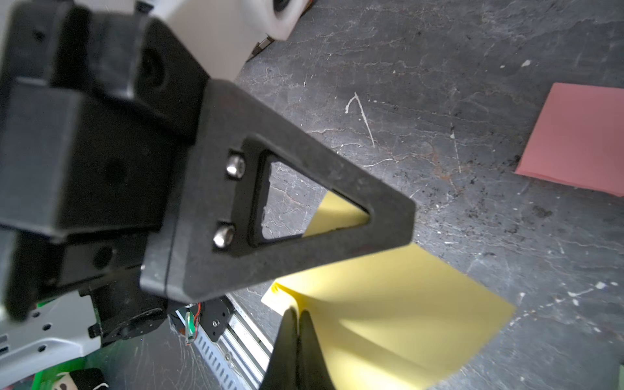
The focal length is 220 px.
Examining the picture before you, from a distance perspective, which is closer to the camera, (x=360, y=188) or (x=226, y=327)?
(x=360, y=188)

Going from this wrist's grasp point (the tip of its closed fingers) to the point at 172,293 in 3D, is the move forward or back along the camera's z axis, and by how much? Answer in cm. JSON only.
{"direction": "back", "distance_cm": 2.7}

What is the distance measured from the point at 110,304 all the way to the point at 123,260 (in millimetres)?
286

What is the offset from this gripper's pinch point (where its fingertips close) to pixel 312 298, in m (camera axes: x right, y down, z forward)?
(0.005, -0.008, 0.001)

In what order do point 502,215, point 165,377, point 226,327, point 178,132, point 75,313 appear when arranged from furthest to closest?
point 165,377 > point 226,327 > point 75,313 > point 502,215 > point 178,132

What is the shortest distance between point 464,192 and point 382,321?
19.0 cm

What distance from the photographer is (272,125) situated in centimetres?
7.4

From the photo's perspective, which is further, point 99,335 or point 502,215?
point 99,335

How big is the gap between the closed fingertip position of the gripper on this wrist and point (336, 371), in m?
0.03

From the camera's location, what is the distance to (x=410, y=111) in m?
0.24

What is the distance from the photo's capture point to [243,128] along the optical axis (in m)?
0.07

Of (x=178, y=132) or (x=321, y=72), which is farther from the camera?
(x=321, y=72)

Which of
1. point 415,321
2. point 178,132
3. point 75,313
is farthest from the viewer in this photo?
point 75,313

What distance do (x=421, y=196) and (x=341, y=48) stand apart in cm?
20.0

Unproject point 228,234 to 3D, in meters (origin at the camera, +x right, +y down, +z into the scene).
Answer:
(-0.024, 0.012, 0.073)

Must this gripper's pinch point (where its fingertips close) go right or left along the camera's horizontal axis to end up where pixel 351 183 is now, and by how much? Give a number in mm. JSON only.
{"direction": "right", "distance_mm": 18}

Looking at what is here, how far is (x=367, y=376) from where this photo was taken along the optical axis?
0.10 m

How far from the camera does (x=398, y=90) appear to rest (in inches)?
9.82

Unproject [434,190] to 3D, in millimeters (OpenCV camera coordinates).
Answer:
(142, -5, 231)

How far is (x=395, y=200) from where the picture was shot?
7.9cm

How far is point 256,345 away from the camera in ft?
1.09

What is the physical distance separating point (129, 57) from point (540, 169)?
28.4 centimetres

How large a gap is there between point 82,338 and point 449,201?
415mm

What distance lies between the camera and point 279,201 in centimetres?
32.1

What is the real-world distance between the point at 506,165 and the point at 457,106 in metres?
0.07

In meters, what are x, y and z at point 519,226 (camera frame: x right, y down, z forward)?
(0.200, 0.026, 0.199)

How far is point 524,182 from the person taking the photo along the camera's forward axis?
198 millimetres
